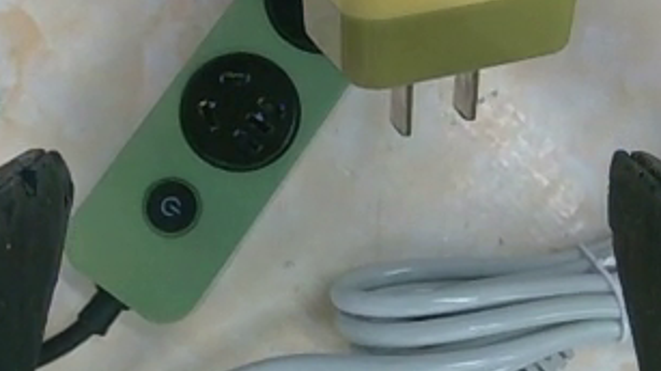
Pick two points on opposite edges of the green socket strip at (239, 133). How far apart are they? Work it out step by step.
True size ≈ 4.5 cm
Edge pixels: (172, 83), (289, 171)
Apparent size = √((289 − 172)² + (171 − 83)²) = 146 px
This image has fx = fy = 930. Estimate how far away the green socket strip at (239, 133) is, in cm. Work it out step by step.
Distance from the camera = focal length × true size / apparent size = 930 × 4.5 / 146 = 28.7 cm
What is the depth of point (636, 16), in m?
0.34
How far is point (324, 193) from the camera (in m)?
0.31
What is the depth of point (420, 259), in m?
0.31
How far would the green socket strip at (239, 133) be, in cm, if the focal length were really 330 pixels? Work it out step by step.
Distance from the camera = focal length × true size / apparent size = 330 × 4.5 / 146 = 10.2 cm
